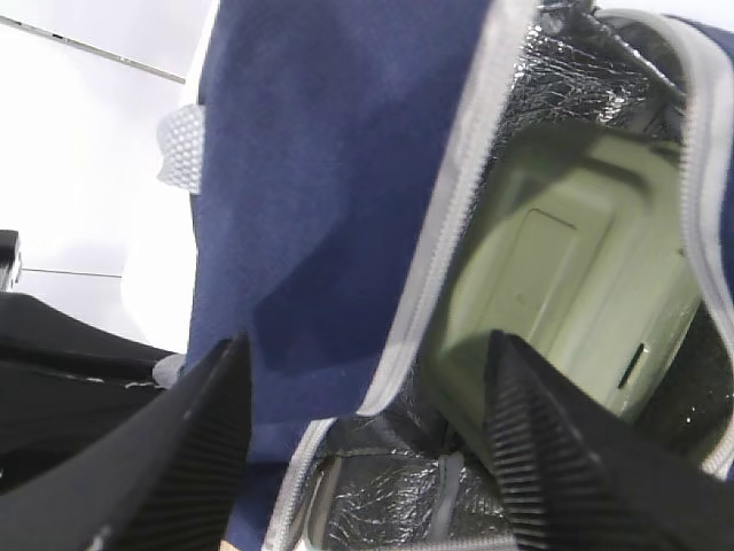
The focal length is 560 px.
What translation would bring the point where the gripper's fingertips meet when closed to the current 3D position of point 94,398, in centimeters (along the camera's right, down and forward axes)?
(-10.7, 3.2, 10.3)

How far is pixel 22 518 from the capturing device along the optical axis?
0.061m

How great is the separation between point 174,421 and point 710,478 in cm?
7.2

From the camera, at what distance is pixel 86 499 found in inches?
2.56

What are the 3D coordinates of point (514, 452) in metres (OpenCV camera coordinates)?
(0.026, 0.035, 0.101)

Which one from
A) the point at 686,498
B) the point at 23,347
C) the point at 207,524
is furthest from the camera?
the point at 23,347

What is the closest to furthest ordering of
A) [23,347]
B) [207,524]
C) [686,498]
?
[686,498], [207,524], [23,347]

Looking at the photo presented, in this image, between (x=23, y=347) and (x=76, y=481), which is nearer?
(x=76, y=481)

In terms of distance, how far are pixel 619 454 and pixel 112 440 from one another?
7.0cm

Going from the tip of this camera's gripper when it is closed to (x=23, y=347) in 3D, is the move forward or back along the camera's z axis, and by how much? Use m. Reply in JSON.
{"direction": "forward", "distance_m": 0.093}

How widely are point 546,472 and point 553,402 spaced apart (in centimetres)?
1.0

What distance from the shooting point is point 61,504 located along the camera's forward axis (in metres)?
0.064

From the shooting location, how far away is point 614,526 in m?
0.063

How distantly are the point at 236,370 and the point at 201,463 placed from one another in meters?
0.021

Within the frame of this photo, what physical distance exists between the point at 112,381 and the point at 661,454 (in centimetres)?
21.3

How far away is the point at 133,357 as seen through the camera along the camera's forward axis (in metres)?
0.237

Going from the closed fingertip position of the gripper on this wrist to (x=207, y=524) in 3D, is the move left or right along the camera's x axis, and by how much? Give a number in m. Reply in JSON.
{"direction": "left", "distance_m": 0.026}

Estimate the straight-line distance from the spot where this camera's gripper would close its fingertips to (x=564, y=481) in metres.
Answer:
0.052

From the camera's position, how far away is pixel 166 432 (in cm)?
8.1

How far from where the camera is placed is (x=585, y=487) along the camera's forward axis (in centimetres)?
7.2

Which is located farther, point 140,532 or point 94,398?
point 94,398

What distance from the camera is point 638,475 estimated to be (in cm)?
7.0

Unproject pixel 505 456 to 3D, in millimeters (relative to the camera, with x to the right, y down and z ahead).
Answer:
(25, 38, 106)

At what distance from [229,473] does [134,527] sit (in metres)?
0.042

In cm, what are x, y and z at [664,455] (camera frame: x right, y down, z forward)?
(3.9, 2.7, 7.5)

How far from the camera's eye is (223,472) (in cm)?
10.1

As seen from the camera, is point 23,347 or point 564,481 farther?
point 23,347
